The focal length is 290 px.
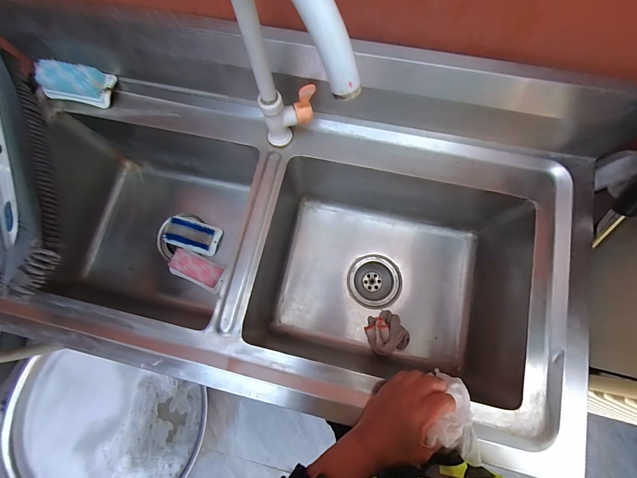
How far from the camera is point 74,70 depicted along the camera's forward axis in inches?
19.49

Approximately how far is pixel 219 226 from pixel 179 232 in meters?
0.086

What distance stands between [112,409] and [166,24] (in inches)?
55.35

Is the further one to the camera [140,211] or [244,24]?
[140,211]

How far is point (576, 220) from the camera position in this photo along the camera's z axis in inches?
17.14

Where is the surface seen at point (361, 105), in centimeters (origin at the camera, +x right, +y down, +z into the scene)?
(7.3, -22.6, 48.8)

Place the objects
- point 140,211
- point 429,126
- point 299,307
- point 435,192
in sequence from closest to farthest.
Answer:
point 429,126 < point 435,192 < point 299,307 < point 140,211

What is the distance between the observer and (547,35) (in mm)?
346

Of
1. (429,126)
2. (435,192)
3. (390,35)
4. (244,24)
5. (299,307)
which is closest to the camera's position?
(244,24)

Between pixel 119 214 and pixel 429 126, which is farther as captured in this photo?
pixel 119 214

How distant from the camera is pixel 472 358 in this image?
554 mm

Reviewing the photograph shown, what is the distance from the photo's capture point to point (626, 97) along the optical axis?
1.195 ft

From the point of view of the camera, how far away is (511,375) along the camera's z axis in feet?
1.375

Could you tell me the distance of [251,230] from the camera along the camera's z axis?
458mm

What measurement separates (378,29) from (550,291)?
17.16 inches

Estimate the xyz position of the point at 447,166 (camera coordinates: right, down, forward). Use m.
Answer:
(0.213, -0.119, 0.475)

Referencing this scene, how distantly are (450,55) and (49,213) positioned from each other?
0.612m

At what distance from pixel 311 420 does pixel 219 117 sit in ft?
3.805

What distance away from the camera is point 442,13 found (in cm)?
34.3

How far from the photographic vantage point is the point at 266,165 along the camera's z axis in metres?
0.481

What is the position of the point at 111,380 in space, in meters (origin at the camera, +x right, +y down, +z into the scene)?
(-0.852, 0.582, 1.189)

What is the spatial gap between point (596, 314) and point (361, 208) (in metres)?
0.444

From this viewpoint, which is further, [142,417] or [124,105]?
[142,417]
